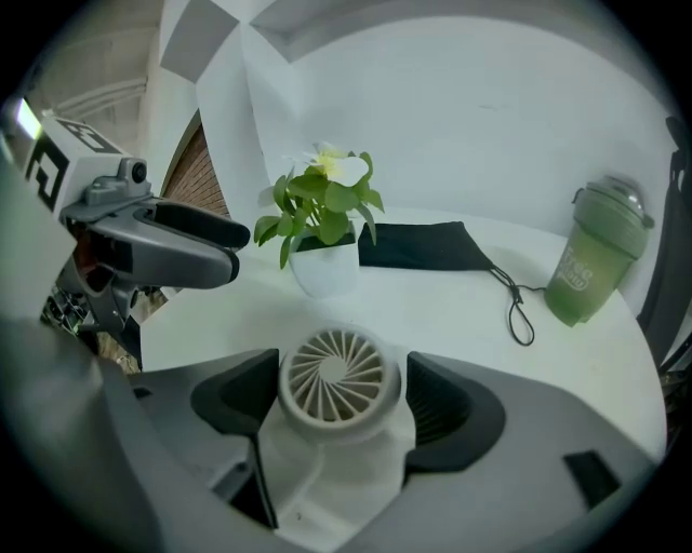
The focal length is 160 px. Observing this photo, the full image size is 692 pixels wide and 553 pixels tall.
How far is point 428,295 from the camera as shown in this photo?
166 millimetres

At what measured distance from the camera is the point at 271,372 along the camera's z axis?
71 millimetres

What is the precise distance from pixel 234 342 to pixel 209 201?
1.620 metres

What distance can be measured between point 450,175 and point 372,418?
0.529m

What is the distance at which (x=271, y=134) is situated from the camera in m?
0.387

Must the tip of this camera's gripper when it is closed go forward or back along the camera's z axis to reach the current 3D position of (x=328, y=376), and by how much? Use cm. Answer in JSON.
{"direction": "back", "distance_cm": 4.0}

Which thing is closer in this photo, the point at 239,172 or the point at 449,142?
the point at 449,142

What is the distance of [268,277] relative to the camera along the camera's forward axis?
0.776 feet

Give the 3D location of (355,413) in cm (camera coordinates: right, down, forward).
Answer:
(0.4, 5.7, 5.4)

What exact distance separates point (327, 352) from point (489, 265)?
0.760ft

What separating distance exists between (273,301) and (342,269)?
4.15 inches

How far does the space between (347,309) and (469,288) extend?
143mm

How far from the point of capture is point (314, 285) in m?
0.160

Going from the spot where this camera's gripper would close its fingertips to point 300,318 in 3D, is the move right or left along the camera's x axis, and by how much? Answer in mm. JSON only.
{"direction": "left", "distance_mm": 41}

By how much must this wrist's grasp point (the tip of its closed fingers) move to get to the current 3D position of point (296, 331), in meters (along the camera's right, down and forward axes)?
(-0.041, 0.005, 0.048)

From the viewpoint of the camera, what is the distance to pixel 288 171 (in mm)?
478

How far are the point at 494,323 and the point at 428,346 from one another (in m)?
0.075

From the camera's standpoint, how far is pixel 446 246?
226 mm

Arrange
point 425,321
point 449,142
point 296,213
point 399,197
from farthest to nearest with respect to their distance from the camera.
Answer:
point 399,197, point 449,142, point 425,321, point 296,213

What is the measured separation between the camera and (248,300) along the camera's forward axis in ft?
0.653

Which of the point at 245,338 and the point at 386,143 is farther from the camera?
the point at 386,143

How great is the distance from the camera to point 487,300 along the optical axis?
0.470 ft

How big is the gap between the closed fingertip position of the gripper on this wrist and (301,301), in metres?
0.094

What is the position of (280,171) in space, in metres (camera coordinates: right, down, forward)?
(-0.208, -0.327, 0.454)

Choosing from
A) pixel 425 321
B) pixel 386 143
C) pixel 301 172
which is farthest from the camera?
pixel 301 172

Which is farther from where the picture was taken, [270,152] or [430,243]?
[270,152]

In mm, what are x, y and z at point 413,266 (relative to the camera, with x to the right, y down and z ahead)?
(91, -9, 208)
